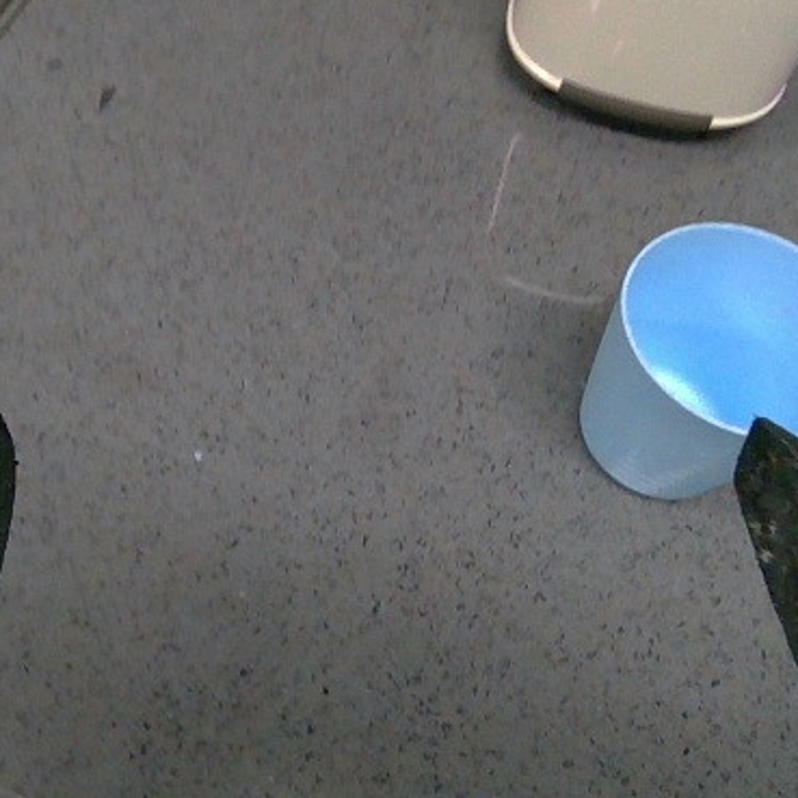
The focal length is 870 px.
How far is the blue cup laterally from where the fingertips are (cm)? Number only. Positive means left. -15.3
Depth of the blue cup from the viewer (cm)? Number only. 31.3
